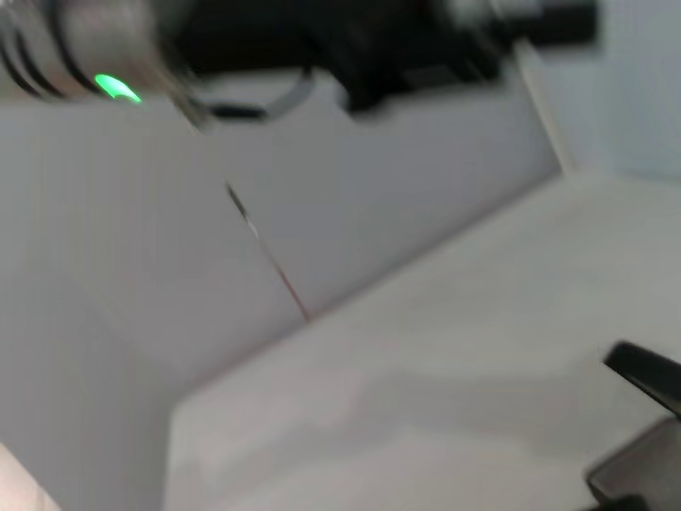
Calculate the distance from the spot at column 106, row 142 to the spot at column 132, row 342. (in centimeters) Return JSON. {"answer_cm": 23.4}
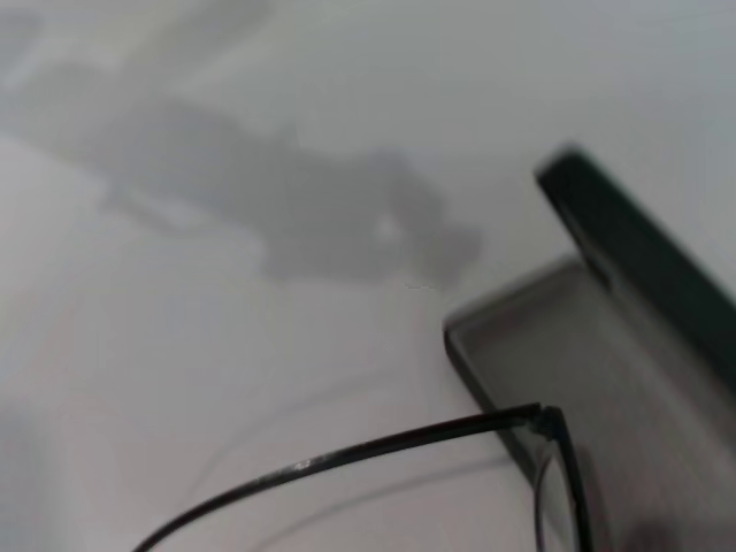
Calculate the distance from the spot at column 219, row 351 to the spot at column 273, row 244. (in centimeters) Return JSON. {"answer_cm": 4.8}
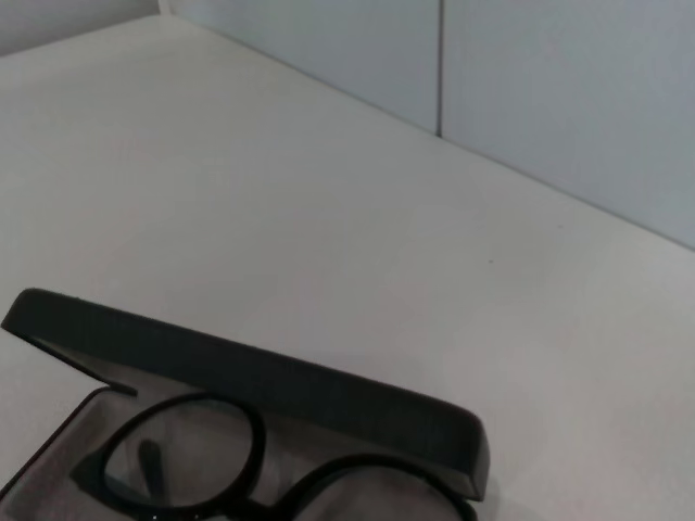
Calculate the distance from the spot at column 381, row 106 to the spot at column 544, row 156. (in centimeters) Return JSON. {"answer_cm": 18.4}
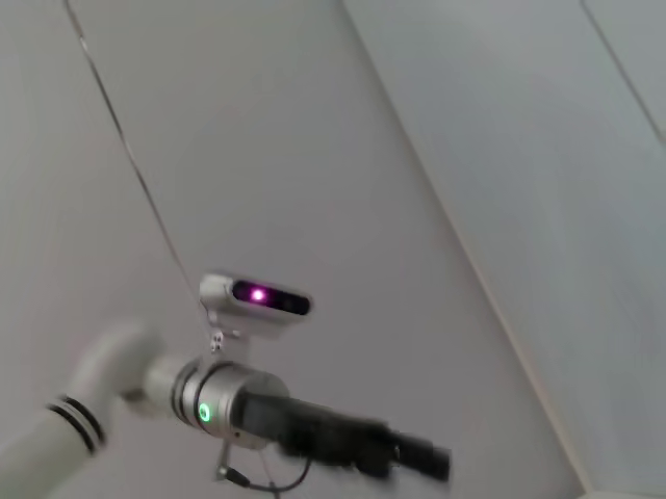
Calculate the distance from the spot at column 328, row 386 to the spot at column 40, row 359. (in centimeters) Return JSON. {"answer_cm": 35.1}
